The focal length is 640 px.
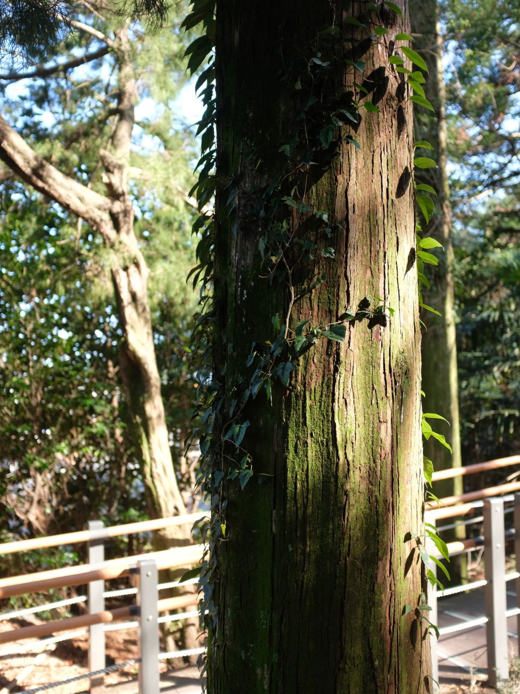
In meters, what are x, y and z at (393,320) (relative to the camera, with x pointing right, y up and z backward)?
(0.30, 0.06, -1.42)

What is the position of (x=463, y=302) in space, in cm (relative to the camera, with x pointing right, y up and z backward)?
(240, 52, -749)

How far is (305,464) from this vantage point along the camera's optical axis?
1366 millimetres

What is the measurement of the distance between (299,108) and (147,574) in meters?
1.87

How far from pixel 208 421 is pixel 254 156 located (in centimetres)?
66

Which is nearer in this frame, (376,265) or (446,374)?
(376,265)

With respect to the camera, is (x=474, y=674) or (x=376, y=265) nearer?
(x=376, y=265)

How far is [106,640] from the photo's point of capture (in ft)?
18.8

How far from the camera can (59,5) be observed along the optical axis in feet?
10.1

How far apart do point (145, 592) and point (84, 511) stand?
4.24 m

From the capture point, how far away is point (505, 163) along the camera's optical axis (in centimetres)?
734

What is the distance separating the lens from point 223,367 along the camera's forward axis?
1.56 metres

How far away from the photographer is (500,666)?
3.25m

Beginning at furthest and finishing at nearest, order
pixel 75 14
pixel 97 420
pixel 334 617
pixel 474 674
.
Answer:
pixel 97 420, pixel 75 14, pixel 474 674, pixel 334 617

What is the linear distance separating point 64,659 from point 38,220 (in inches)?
152

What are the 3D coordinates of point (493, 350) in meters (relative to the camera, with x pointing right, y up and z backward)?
(2.63, -0.04, -7.18)

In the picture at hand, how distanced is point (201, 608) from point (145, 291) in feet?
13.0

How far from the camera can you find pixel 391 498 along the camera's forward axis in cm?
140

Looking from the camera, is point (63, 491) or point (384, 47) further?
point (63, 491)

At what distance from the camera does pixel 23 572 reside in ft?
20.0

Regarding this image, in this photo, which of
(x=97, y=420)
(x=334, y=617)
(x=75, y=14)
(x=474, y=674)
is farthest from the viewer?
(x=97, y=420)

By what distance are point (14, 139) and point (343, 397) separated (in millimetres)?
4254

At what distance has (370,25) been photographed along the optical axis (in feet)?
4.66
